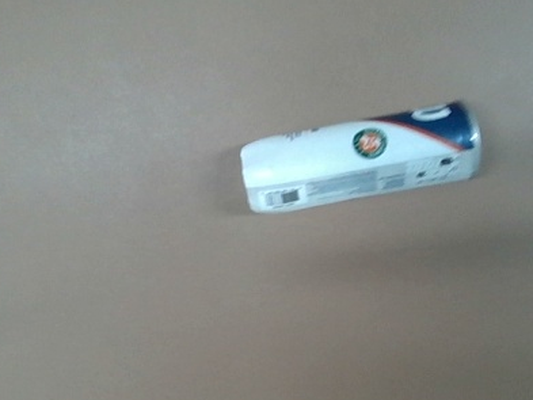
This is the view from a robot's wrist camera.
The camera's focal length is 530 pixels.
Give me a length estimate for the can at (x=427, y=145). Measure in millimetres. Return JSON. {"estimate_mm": 214}
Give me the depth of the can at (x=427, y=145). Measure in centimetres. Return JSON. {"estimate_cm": 46.4}
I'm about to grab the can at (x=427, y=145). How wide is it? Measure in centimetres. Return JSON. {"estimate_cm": 6.9}
